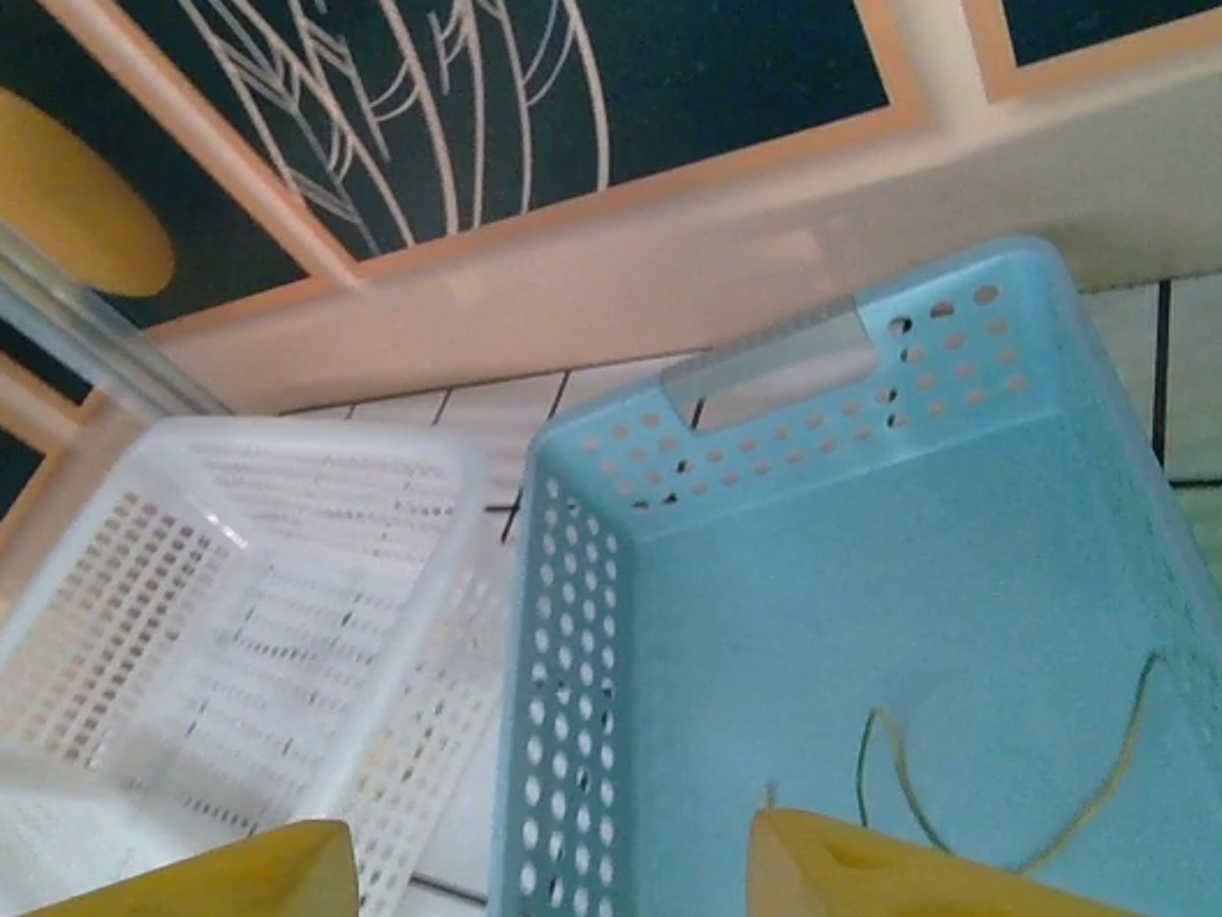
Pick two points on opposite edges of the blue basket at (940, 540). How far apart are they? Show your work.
True size ≈ 20.7 cm
Edges: (502, 732), (1210, 588)
Size in the image = √((1210 − 502)² + (732 − 588)²) = 722 px
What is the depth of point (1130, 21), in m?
0.289
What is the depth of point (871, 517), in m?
0.376
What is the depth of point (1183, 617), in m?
0.235
